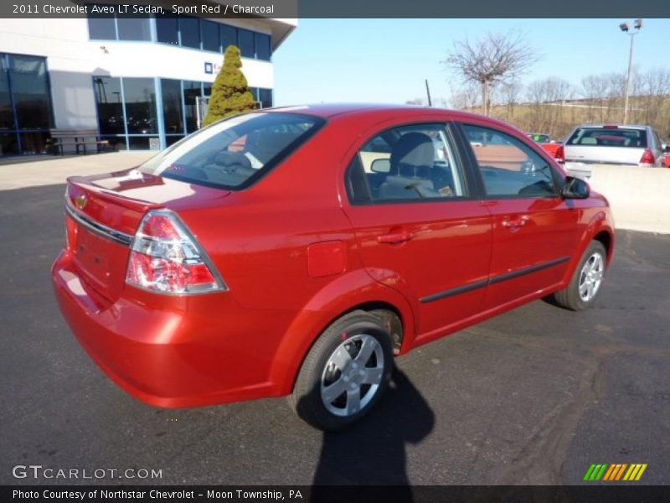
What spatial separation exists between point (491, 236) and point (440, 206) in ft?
1.69

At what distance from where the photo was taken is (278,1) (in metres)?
25.5

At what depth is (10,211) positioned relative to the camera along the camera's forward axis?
8516 mm

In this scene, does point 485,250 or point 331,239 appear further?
point 485,250

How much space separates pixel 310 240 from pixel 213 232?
0.46 meters

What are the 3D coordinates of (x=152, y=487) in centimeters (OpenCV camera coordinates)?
(-84, 109, 229)

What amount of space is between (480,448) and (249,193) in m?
1.77

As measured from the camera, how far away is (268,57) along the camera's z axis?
26.9 m

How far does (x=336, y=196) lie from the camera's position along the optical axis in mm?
2527

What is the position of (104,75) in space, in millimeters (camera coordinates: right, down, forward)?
(-9556, -7267, 20562)

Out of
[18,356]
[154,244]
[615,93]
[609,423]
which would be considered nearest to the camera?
[154,244]

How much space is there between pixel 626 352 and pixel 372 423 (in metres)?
2.21

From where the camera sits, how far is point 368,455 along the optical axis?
8.32 feet

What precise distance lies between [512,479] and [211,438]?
153 centimetres

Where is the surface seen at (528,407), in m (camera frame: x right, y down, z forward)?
(1.17, 0.94, 3.00)

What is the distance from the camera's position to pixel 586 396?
3.12 metres

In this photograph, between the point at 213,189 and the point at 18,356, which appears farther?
the point at 18,356

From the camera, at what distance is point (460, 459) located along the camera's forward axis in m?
2.51

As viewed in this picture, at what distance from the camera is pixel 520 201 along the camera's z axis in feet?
11.5

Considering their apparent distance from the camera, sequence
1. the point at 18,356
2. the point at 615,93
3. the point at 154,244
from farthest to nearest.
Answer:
the point at 615,93, the point at 18,356, the point at 154,244

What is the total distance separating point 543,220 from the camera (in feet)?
12.0

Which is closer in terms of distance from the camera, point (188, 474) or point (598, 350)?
point (188, 474)

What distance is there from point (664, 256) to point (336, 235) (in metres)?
6.23
